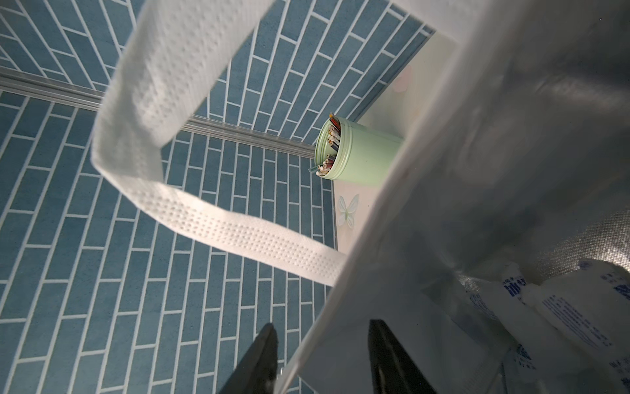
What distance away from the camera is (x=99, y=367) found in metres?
0.429

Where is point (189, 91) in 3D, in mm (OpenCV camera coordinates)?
(-43, -35, 74)

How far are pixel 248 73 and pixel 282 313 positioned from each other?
0.574 meters

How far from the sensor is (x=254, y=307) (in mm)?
578

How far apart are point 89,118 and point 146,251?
347 millimetres

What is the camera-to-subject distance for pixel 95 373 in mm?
425

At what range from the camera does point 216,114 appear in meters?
0.645

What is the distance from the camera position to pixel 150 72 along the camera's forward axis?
67 mm

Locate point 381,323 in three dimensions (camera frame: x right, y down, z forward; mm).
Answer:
(26, 45, 89)

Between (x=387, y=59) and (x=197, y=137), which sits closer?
(x=387, y=59)

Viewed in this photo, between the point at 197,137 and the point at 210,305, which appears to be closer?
the point at 210,305

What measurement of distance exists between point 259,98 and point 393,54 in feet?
1.127

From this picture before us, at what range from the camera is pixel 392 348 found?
0.240 feet

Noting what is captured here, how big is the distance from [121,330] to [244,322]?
9.75 inches

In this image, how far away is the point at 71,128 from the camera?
528 millimetres

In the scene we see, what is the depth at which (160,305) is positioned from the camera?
49.7 centimetres

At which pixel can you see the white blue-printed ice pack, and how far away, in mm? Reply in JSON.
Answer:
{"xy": [579, 307], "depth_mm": 177}

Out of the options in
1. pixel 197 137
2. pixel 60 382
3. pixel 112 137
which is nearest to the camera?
pixel 112 137
